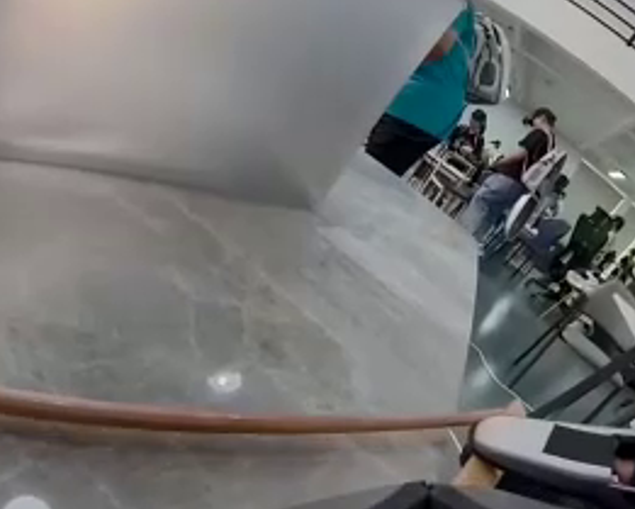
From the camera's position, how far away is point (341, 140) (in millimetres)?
329

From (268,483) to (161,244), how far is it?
0.155 m

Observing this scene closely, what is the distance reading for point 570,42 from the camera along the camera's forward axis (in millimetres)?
3103

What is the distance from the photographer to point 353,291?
0.290 meters

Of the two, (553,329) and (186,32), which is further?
(553,329)

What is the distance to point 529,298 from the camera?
10.724ft

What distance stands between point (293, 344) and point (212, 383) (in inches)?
2.24

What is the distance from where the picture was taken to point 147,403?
0.144 m

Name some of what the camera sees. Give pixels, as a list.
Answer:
- hanger (83,407)

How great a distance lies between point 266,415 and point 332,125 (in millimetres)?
240

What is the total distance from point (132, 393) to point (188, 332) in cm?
4.6

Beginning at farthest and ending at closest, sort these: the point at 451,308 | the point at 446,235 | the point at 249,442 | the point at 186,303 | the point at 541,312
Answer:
the point at 541,312 > the point at 446,235 > the point at 451,308 > the point at 186,303 > the point at 249,442

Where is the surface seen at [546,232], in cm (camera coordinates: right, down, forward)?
(235.0, -28.6, 335.1)

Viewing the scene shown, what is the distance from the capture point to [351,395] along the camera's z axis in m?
0.196

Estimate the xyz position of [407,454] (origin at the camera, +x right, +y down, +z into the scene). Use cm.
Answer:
(4.5, 10.8, 17.7)

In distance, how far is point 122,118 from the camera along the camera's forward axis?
240 millimetres

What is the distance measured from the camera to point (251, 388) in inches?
6.83

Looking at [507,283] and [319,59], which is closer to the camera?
[319,59]
